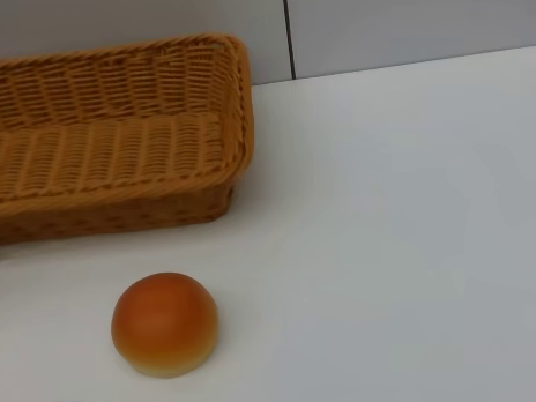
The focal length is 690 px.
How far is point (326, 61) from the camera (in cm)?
65.1
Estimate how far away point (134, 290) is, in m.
0.437
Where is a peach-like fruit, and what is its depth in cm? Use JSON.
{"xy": [165, 324], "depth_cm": 42.2}
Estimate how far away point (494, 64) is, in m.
0.655
